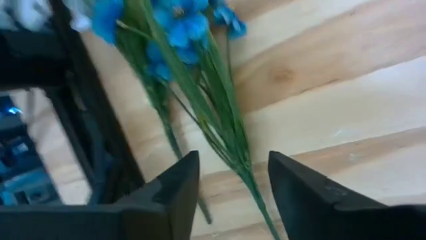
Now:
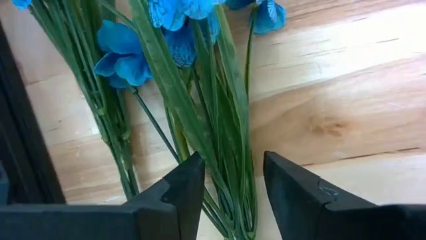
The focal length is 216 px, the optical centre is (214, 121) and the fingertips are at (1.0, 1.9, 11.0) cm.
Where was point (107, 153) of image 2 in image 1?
[154, 114]
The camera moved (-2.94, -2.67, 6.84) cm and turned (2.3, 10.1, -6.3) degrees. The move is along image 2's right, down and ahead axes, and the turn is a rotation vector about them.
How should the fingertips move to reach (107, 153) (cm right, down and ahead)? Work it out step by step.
Match in image 1: (154, 114)
Lens distortion: small
Without the rotation = (154, 114) rotated by (-2.3, -10.1, 6.3) degrees = (111, 113)
Disparity in y = 113 - 153 = -40 px
Pixels from centre = 113 - 121 = -8 px
Depth = (focal length * move down - pixels from centre * move ahead) / disparity = (216 * (-2.67) - (-8) * 6.84) / (-40) = (-576.72 - (-54.72)) / (-40) = -522 / (-40) = 13.1 cm
Right of the camera = (x - centre x) * depth / focal length = (107 - 214) * 13.1 / 216 = -6.5 cm
Down from the camera = (y - centre y) * depth / focal length = (153 - 121) * 13.1 / 216 = 1.9 cm
From the fingertips = (right, down, depth) - fingertips = (-6.5, 1.9, 13.1) - (1.0, 1.9, 11.0) = (-7.5, 0.0, 2.1) cm
If I closed now, would that point be between the fingertips? no
